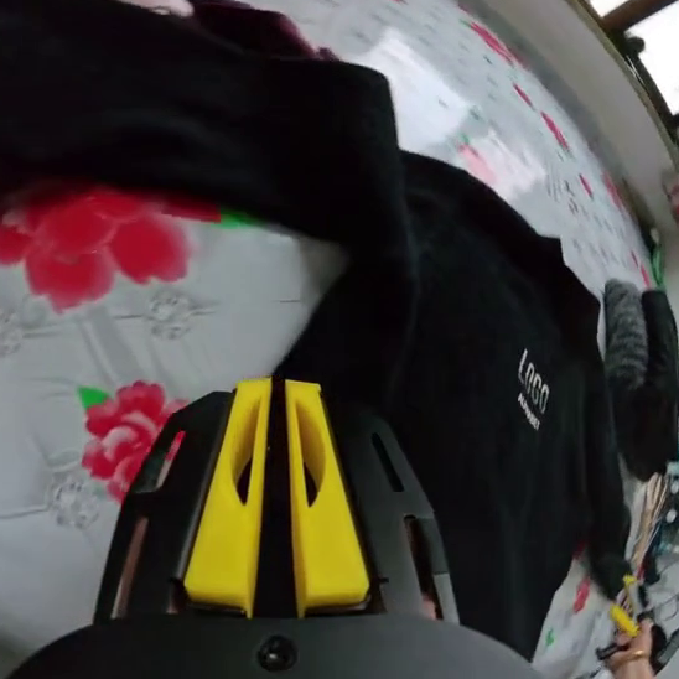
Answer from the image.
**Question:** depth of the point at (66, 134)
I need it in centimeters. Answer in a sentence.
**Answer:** The point at (66, 134) sits 15.8 centimeters from the camera.

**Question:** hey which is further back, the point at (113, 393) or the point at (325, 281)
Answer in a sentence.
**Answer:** Of the point at (113, 393) and the point at (325, 281), the one farther from the camera is the point at (325, 281).

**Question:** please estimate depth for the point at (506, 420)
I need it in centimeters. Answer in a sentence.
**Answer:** In this image, the depth of the point at (506, 420) is roughly 31.1 centimeters.

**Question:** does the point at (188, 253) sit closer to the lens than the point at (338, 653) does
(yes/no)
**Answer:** no

